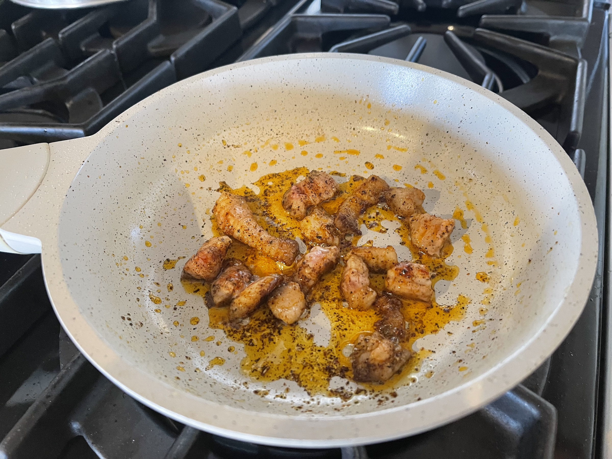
### narrower than 40 centimeters, the pan rim?
A. No
B. Yes
B.

### Looking at this photo, what's the depth of the pan rim?
A. 23 centimeters
B. 14 centimeters
C. 37 centimeters
A.

